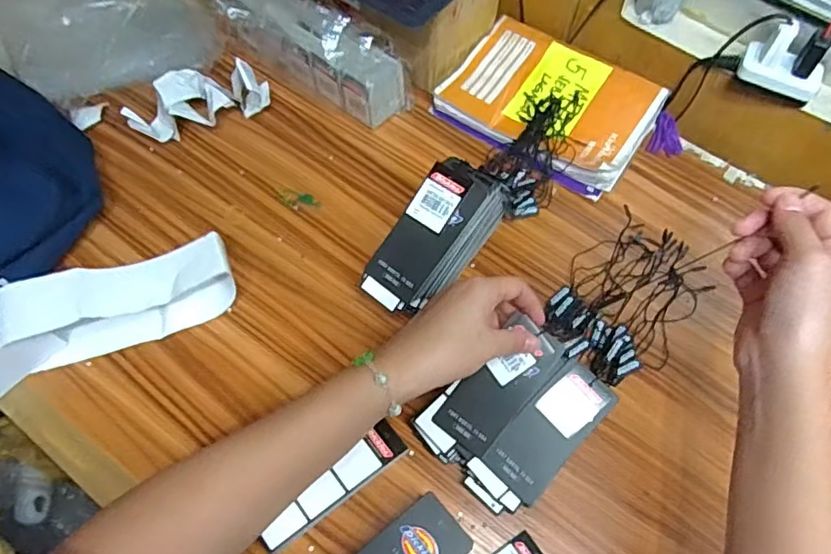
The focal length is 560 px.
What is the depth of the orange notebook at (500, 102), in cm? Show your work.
Edge pixels: (466, 57), (637, 150)
Actual size: about 20.4 cm
Size in the image = sqrt((637 - 466)^2 + (150 - 57)^2) = 195 px
Depth = focal length * actual size / size in the image = 560 * 20.4 / 195 = 58.6 cm
